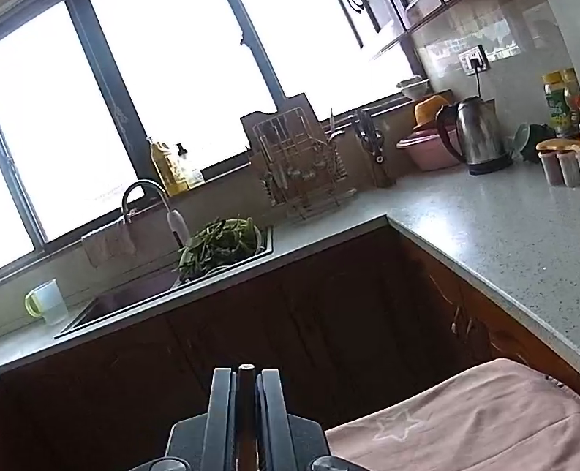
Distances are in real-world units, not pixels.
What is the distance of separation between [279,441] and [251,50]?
2.003 m

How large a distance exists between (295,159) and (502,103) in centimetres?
75.7

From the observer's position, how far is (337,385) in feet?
4.501

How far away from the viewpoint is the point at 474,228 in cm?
87.5

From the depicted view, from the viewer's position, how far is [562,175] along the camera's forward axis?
87.9 cm

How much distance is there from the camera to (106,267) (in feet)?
5.928

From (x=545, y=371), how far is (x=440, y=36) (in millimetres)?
1458

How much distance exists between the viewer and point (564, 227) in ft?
2.276

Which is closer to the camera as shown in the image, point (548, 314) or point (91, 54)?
point (548, 314)

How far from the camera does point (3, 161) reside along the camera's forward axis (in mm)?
1893

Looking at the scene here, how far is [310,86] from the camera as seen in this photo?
192.7cm

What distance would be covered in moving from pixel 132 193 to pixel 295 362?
42.29 inches

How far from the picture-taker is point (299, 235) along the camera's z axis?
1427 millimetres

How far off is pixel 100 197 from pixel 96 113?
402mm

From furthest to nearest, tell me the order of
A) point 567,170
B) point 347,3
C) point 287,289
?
1. point 347,3
2. point 287,289
3. point 567,170

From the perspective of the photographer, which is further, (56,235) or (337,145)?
(56,235)

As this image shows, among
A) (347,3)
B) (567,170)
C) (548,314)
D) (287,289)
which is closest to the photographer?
(548,314)

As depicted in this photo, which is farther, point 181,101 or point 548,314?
point 181,101

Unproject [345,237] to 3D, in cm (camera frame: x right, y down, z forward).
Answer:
(15.8, 0.5, 127.6)

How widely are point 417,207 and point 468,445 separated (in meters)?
0.845

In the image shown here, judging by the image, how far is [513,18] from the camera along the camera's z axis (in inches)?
42.33

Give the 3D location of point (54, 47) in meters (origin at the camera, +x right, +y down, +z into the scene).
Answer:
(-1.108, -0.938, 1.831)

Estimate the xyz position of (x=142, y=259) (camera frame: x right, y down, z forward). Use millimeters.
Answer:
(-610, 95, 1798)
